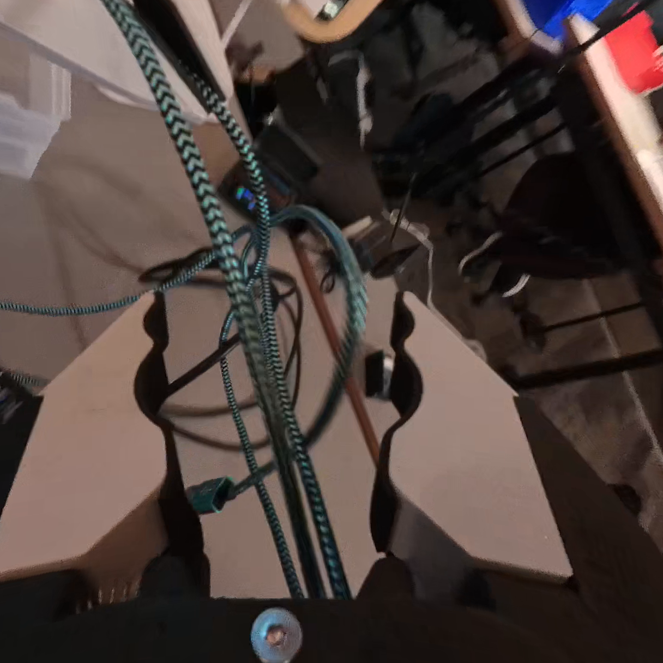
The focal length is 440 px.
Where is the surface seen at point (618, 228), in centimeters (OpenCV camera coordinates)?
(85.7, -31.7, 145.3)

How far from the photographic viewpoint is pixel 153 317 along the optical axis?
11.4cm

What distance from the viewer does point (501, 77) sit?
6.062 ft

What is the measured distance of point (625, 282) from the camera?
3.546 meters

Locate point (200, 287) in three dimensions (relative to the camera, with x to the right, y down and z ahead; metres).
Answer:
(-0.139, -0.046, 0.443)

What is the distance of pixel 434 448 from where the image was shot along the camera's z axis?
81mm

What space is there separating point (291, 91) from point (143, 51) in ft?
2.047

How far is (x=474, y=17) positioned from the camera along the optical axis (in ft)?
5.184

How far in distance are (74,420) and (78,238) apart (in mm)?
356

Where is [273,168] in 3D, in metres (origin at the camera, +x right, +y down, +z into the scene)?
(-0.069, -0.186, 0.494)

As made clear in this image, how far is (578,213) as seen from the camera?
65.53 inches

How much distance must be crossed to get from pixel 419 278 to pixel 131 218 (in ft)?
5.802

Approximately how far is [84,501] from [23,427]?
0.080 feet

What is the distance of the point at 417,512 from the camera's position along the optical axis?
70mm

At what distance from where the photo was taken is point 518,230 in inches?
82.92

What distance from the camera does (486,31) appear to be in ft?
5.167
